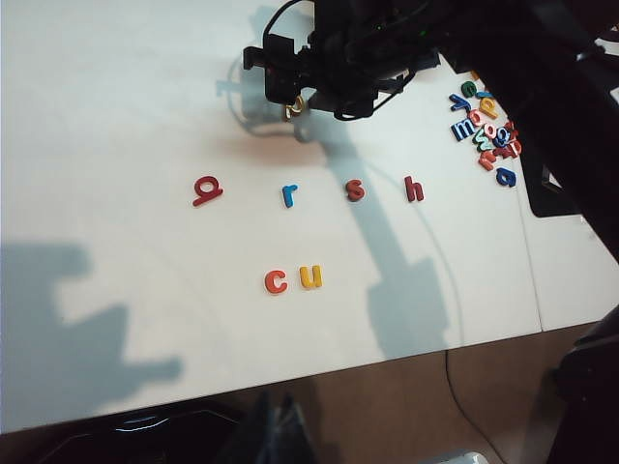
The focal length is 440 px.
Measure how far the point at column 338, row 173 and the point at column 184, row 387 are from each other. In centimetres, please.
Around 27.6cm
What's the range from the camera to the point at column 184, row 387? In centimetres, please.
Around 39.8cm
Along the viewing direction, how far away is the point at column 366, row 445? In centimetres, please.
Around 127.3cm
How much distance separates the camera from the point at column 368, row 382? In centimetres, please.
Around 131.0cm
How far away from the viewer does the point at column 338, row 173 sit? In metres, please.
Around 0.508m
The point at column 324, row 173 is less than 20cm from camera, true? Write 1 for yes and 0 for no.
0
